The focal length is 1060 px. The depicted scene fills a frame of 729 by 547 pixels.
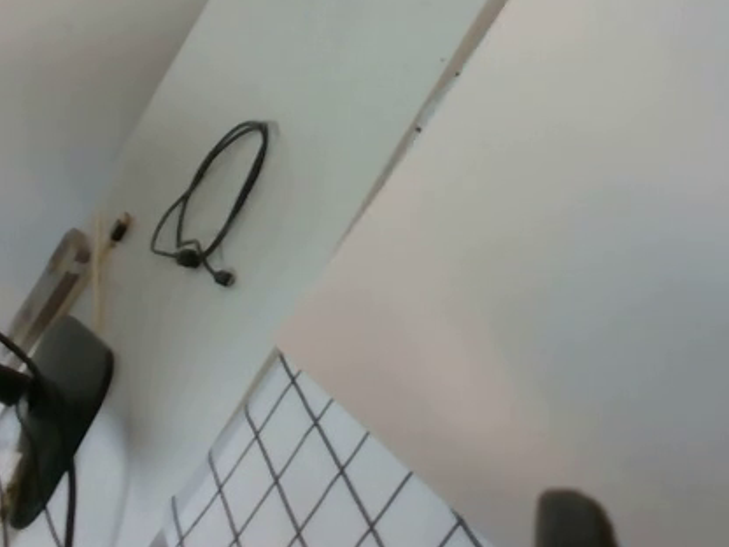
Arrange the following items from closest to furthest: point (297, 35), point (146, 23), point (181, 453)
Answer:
point (181, 453)
point (297, 35)
point (146, 23)

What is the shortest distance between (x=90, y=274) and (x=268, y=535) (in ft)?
1.938

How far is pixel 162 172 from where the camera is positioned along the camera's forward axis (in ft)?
3.401

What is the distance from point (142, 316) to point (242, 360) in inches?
8.82

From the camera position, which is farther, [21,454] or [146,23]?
[146,23]

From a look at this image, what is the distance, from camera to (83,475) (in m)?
0.829

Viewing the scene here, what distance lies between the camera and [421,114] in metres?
0.657

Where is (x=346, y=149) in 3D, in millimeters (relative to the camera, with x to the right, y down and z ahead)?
(-12, -84, 721)

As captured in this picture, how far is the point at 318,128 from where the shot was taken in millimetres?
777

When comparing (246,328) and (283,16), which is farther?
(283,16)

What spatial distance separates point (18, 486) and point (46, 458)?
4.9 centimetres

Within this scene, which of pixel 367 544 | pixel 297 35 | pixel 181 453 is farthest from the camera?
pixel 297 35

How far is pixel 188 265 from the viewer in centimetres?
85.2

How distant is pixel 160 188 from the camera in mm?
1018

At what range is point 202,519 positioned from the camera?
2.072ft

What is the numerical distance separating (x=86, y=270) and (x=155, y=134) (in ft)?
0.520

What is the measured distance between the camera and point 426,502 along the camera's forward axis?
1.543 ft

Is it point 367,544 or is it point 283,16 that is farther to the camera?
point 283,16

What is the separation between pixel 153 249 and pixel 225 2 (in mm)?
320

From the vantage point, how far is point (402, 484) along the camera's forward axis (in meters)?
0.491

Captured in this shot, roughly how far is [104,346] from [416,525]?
515 millimetres

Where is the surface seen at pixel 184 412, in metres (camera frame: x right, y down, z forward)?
(-0.123, 0.095, 0.732)

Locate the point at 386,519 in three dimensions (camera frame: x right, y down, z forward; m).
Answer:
(0.010, 0.113, 0.488)
